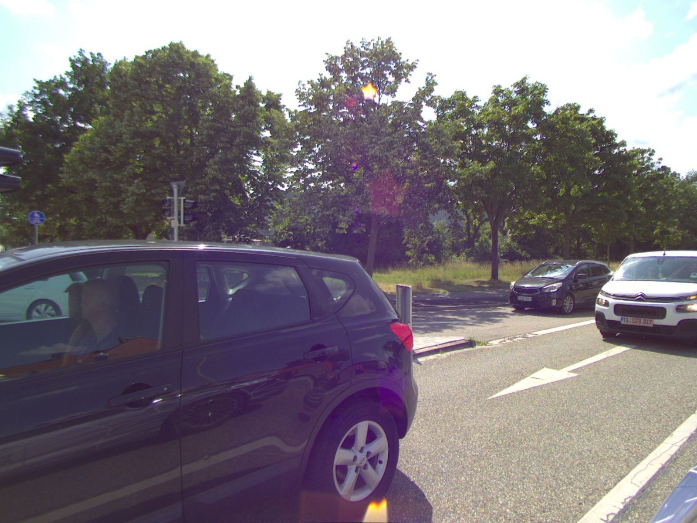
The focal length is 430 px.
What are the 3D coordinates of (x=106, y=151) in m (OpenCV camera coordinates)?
(-11.61, -5.07, 20.89)

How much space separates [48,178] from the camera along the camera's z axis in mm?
30548

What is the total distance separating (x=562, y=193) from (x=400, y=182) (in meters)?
15.8

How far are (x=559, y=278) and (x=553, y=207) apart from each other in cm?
2237

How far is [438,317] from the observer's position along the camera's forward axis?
38.2 feet

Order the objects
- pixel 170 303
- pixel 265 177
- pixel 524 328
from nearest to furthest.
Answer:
pixel 170 303 < pixel 524 328 < pixel 265 177

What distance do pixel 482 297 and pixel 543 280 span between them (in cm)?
390

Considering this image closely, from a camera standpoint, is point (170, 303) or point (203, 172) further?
point (203, 172)

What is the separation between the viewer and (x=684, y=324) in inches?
288

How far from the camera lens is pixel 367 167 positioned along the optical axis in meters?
19.9

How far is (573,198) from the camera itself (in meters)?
28.9

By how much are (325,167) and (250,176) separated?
458 cm

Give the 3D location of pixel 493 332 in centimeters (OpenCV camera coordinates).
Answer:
(307, 144, 909)

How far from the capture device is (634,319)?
308 inches

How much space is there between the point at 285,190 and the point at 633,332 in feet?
47.6

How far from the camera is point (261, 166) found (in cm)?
2576

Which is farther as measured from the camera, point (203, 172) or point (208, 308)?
point (203, 172)

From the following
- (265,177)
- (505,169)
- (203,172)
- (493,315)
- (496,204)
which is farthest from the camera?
(496,204)

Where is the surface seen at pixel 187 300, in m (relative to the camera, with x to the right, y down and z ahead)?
(-1.29, 0.31, 3.52)

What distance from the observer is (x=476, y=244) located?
5217 cm

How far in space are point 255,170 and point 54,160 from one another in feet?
47.0

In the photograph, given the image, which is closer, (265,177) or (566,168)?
(265,177)

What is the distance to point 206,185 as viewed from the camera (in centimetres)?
1874
